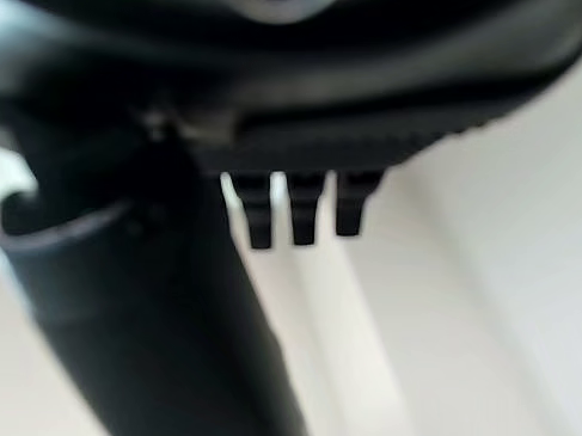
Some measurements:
Q: what depth is the spot at (173, 416) at
I need it in cm.
A: 7.9
Q: What is the distance between the camera and the spot at (57, 263), in cm?
A: 6.3
Q: ok so the spot at (490, 115) and the spot at (271, 338), which one is further away from the camera in this shot
A: spot at (271, 338)
